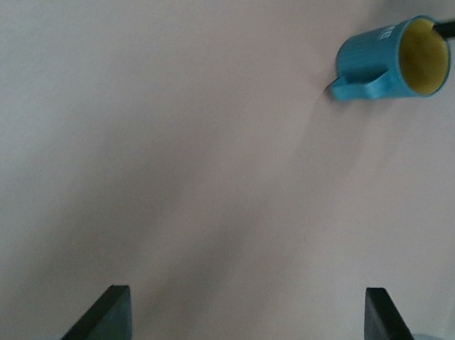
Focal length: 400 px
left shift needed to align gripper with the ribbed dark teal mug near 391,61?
nope
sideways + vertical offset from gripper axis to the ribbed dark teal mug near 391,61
right by 12.1 centimeters, up by 12.3 centimeters
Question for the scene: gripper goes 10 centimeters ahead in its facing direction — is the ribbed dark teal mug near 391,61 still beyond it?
yep
